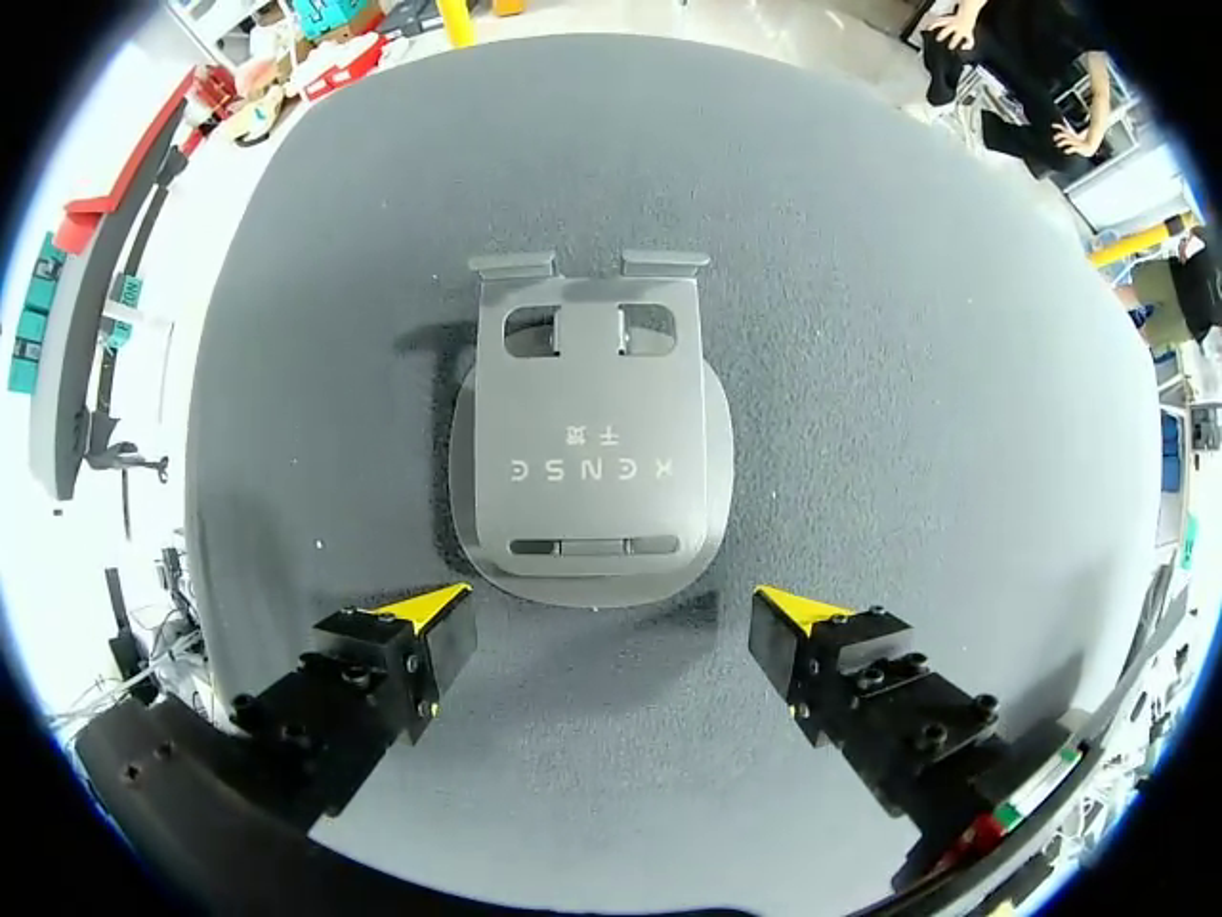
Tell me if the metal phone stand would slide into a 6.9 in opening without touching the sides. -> yes
